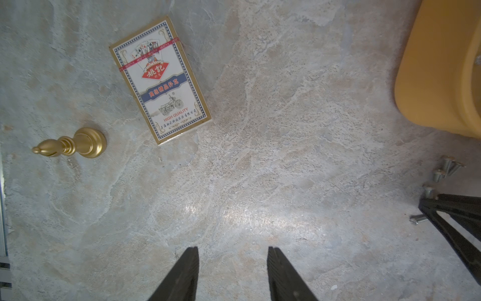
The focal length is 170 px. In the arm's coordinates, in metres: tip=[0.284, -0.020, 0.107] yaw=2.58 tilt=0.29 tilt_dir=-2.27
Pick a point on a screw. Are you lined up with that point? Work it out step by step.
Screw: at (414, 220)
Going straight down, the gripper lands at: (232, 187)
Offset right in the picture ≈ 0.217 m
Offset up in the picture ≈ -0.041 m
Picture right, in the arm's axes = (cos(yaw), sin(yaw)) = (cos(2.58), sin(2.58)) = (-0.846, 0.533)
Picture up, in the arm's axes = (-sin(yaw), cos(yaw)) = (-0.533, -0.846)
Move = offset right · picture right + offset up · picture up = 0.217 · (-0.846, 0.533) + (-0.041) · (-0.533, -0.846) = (-0.162, 0.150) m
Goal = tip + move = (0.284, -0.020) + (-0.162, 0.150) = (0.122, 0.130) m
Distance to move = √((-0.162)² + 0.150²) = 0.221 m
Lined up (within 0.02 m)? 0.221 ≥ 0.02, so no
